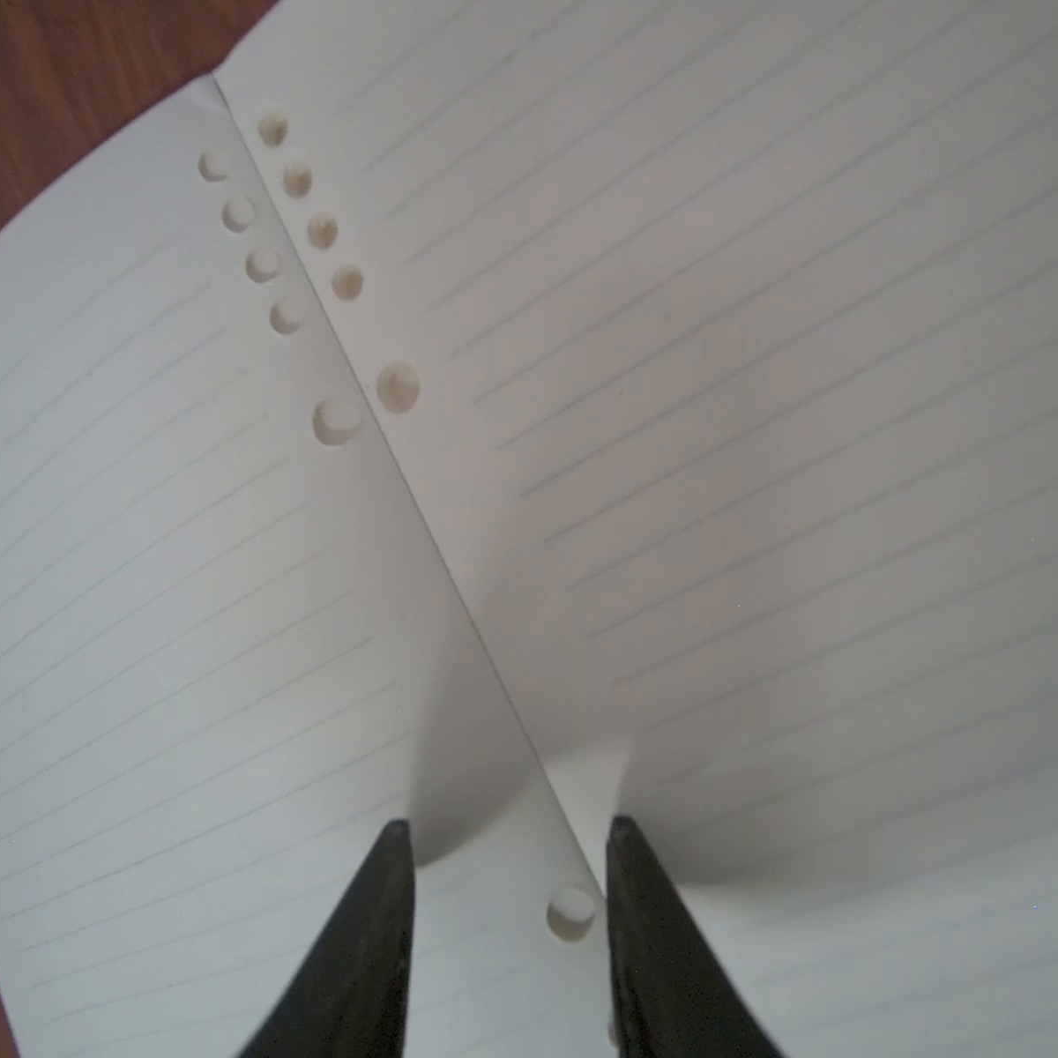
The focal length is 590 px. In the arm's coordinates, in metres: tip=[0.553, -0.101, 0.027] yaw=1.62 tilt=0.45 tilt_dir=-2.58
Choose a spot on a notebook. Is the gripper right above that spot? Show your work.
Notebook: at (711, 416)
Going straight down, the gripper lands at: (544, 812)
Gap right in the image ≈ 0.027 m
Gap up in the image ≈ 0.067 m
Image right, in the arm's axes = (cos(yaw), sin(yaw)) = (cos(1.62), sin(1.62)) = (-0.049, 0.999)
Image up, in the arm's axes = (-sin(yaw), cos(yaw)) = (-0.999, -0.049)
Move = gap right · image right + gap up · image up = 0.027 · (-0.049, 0.999) + 0.067 · (-0.999, -0.049) = (-0.068, 0.024) m
Goal = tip + move = (0.553, -0.101) + (-0.068, 0.024) = (0.485, -0.077) m
Distance to move = √((-0.068)² + 0.024²) = 0.072 m
Lined up (within 0.02 m)? 0.072 ≥ 0.02, so no
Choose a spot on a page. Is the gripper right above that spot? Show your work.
Page: at (882, 314)
Going straight down, the gripper lands at: (544, 812)
Gap right in the image ≈ 0.051 m
Gap up in the image ≈ 0.080 m
Image right, in the arm's axes = (cos(yaw), sin(yaw)) = (cos(1.62), sin(1.62)) = (-0.049, 0.999)
Image up, in the arm's axes = (-sin(yaw), cos(yaw)) = (-0.999, -0.049)
Move = gap right · image right + gap up · image up = 0.051 · (-0.049, 0.999) + 0.080 · (-0.999, -0.049) = (-0.082, 0.047) m
Goal = tip + move = (0.553, -0.101) + (-0.082, 0.047) = (0.471, -0.054) m
Distance to move = √((-0.082)² + 0.047²) = 0.095 m
Lined up (within 0.02 m)? 0.095 ≥ 0.02, so no
